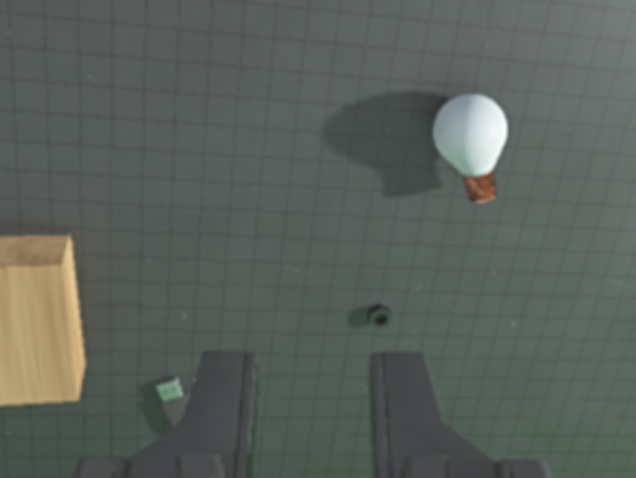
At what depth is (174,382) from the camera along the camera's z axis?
0.477m

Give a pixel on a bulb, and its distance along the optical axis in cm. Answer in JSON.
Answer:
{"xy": [472, 142], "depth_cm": 40.5}

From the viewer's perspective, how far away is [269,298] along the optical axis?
0.469 metres

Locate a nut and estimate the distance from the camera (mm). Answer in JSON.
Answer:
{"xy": [384, 320], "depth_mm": 483}

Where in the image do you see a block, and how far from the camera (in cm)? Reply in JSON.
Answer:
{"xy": [27, 318], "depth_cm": 41.2}

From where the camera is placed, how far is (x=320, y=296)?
0.473 metres

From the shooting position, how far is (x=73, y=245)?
1.434ft

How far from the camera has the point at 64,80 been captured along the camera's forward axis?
15.73 inches

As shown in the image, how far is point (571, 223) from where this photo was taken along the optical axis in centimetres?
47.7
